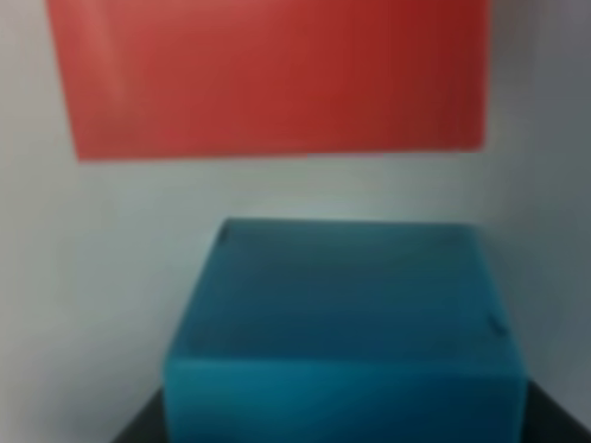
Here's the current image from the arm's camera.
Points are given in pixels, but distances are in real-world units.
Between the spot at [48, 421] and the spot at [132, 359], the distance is 2.6cm.
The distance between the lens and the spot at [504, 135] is 10.4cm.
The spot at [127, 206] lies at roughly 11.1cm from the camera.
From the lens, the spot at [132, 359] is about 12.2cm away.
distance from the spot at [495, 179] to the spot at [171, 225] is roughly 4.9cm
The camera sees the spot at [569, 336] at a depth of 11.6cm.
